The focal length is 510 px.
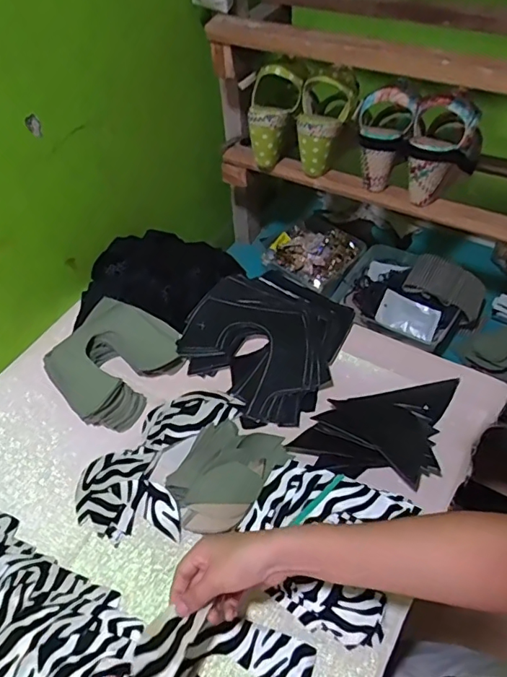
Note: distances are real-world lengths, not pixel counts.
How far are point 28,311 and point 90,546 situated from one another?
346 mm

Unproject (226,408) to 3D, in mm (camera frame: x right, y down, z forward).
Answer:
(-36, 92, 673)

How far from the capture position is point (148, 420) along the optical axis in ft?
2.216

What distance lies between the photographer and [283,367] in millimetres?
733

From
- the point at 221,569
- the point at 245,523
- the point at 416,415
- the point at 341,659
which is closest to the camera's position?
the point at 221,569

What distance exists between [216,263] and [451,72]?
0.396 meters

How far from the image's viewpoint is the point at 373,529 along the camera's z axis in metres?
0.417

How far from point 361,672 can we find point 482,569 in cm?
19.8

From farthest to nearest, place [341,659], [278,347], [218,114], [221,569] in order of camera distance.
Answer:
1. [218,114]
2. [278,347]
3. [341,659]
4. [221,569]

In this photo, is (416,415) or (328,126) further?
(328,126)

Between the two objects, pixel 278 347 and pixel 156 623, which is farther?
pixel 278 347

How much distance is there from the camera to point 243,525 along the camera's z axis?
1.888 feet

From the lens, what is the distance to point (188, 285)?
770 mm

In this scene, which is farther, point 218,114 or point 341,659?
point 218,114

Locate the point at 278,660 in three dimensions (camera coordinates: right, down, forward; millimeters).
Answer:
(24, 314, 489)

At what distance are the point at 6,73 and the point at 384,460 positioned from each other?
63.3 cm

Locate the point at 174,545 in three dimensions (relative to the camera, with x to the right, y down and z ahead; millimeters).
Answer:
(-89, 233, 566)

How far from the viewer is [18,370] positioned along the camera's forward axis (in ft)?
2.397

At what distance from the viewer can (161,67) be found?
869mm

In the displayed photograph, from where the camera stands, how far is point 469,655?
0.571 metres

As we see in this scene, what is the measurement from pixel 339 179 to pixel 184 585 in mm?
616

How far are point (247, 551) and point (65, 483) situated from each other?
29.3 centimetres

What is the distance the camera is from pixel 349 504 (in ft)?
1.883
